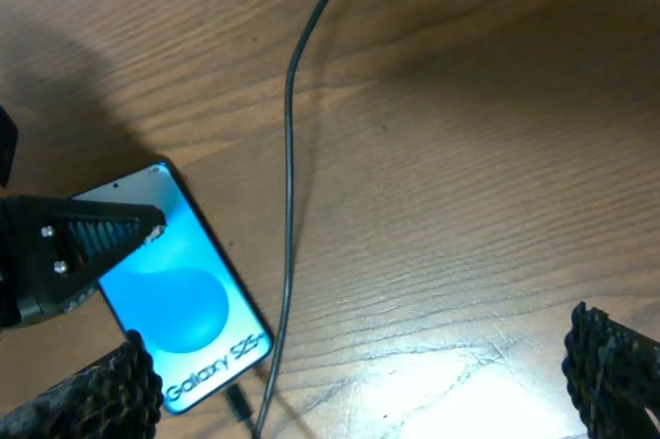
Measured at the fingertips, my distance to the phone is 226 mm.
